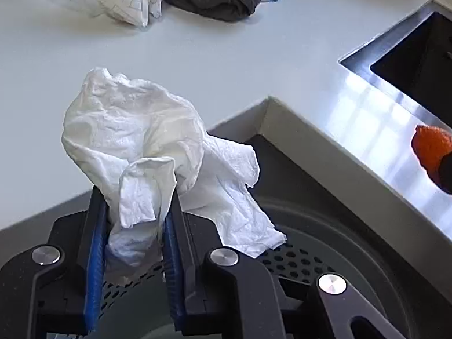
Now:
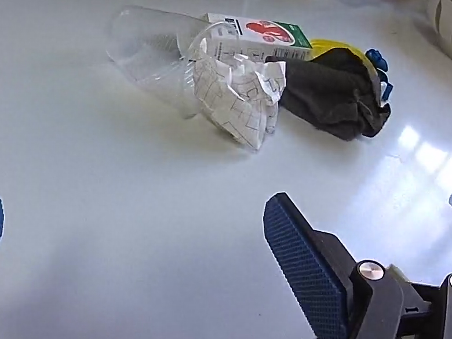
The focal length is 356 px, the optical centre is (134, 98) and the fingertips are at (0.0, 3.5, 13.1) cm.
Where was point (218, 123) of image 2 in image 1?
[112, 13]
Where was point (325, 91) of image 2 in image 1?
out of view
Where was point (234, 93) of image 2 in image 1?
out of view
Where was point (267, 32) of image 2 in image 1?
out of view
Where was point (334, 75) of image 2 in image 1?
out of view
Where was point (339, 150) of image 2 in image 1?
[221, 28]
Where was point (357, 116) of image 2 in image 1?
out of view
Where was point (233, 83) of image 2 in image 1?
out of view
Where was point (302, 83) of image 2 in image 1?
out of view
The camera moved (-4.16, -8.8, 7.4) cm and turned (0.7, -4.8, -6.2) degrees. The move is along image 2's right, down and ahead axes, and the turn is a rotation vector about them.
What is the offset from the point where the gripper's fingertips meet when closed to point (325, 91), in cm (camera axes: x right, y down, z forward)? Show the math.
Match in image 1: out of view, so can't triangulate
Depth ≈ 24.1 cm
Right of the camera ≈ 14.5 cm
Down from the camera ≈ -0.5 cm
From the fingertips = (right, down, depth) − fingertips = (14.5, -0.5, 24.1) − (0.0, 3.5, 13.1) = (14.5, -4.0, 11.0) cm
Between the fingers? no
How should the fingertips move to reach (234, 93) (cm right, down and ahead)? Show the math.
Match in image 1: out of view, so can't triangulate
Depth ≈ 21.0 cm
Right of the camera ≈ 6.1 cm
Down from the camera ≈ -0.3 cm
From the fingertips = (right, down, depth) − fingertips = (6.1, -0.3, 21.0) − (0.0, 3.5, 13.1) = (6.1, -3.8, 7.9) cm
Between the fingers? no
